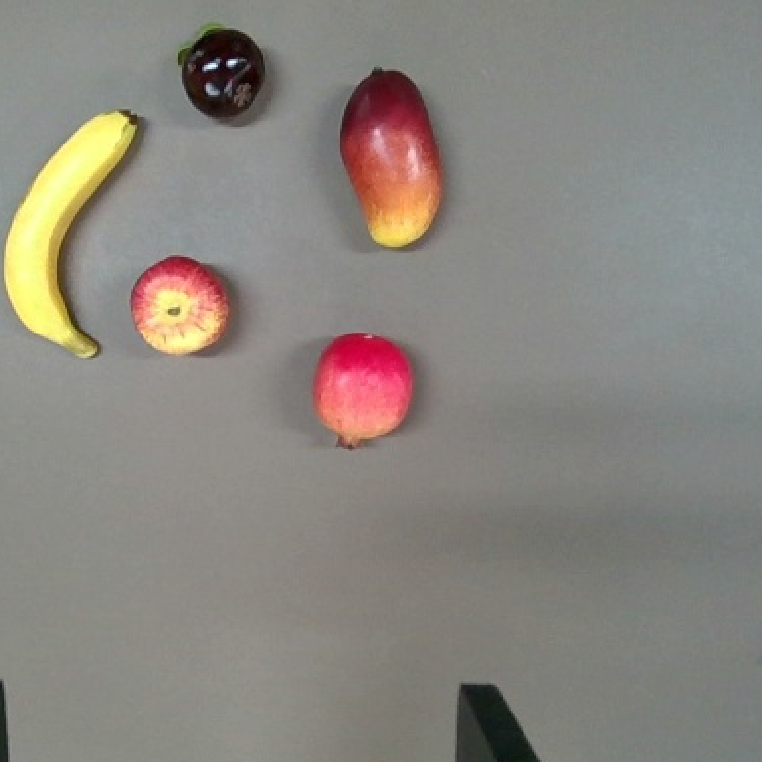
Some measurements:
Q: How much is the distance from the banana @ (62, 228) to the apple @ (179, 307) (m)? No need to be exact. Return JSON.
A: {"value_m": 0.12}
Q: Teleop here, how wide is the apple so I can set the jaws (m)? No need to be exact. Return JSON.
A: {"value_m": 0.07}
